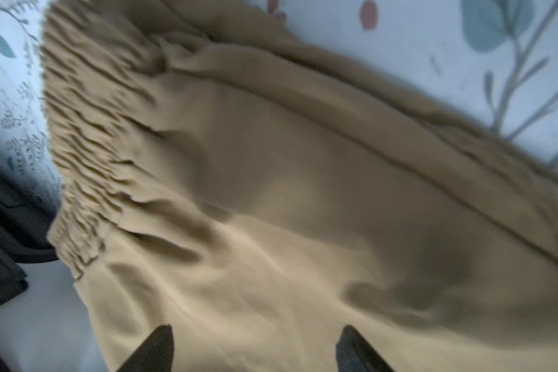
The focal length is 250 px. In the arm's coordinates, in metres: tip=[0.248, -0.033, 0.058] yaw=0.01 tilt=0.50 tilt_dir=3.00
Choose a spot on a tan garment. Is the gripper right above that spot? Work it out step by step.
Tan garment: at (267, 223)
Spot straight below the gripper: (283, 288)
Error right in the picture ≈ -0.004 m
Error up in the picture ≈ 0.037 m
Picture right, in the arm's axes = (cos(yaw), sin(yaw)) = (cos(0.01), sin(0.01)) = (1.000, 0.010)
Picture up, in the arm's axes = (-sin(yaw), cos(yaw)) = (-0.010, 1.000)
Move = error right * picture right + error up * picture up = -0.004 * (1.000, 0.010) + 0.037 * (-0.010, 1.000) = (-0.004, 0.037) m
Goal = tip + move = (0.248, -0.033) + (-0.004, 0.037) = (0.244, 0.004) m
Length of the move = sqrt((-0.004)^2 + 0.037^2) = 0.037 m
Lined up (within 0.02 m)? 0.037 >= 0.02, so no
